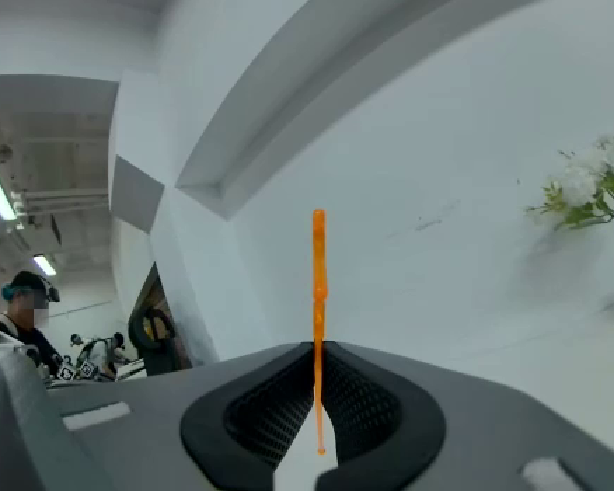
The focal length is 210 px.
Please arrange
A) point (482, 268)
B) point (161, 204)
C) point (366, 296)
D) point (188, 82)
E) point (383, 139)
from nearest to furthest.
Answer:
point (482, 268), point (383, 139), point (366, 296), point (188, 82), point (161, 204)

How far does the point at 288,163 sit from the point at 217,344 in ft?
1.780

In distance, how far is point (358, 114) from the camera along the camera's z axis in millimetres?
394

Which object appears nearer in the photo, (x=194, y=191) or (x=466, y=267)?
(x=466, y=267)

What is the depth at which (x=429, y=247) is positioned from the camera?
35.7 cm

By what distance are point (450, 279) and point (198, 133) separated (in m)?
0.675

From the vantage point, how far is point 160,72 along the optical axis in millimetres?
683

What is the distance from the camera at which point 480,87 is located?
24.6 cm

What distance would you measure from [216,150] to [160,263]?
0.519 metres

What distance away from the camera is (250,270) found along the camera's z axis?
693 mm

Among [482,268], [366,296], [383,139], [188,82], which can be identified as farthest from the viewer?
[188,82]

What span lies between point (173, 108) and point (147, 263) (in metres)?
0.981

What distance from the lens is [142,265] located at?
4.297ft

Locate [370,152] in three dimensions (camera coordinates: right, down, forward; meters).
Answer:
(0.128, -0.189, 0.394)

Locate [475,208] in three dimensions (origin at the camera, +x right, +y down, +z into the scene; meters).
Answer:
(0.287, -0.063, 0.297)

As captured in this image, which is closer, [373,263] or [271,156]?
[373,263]

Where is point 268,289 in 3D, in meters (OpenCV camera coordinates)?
(-0.121, 0.138, 0.650)

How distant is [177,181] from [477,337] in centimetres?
89.0

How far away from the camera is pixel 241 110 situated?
459 millimetres

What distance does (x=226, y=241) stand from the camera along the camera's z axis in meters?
0.705

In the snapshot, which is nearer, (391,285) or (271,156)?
(391,285)

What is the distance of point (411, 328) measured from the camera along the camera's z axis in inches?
15.64

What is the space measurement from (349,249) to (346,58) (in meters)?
0.440
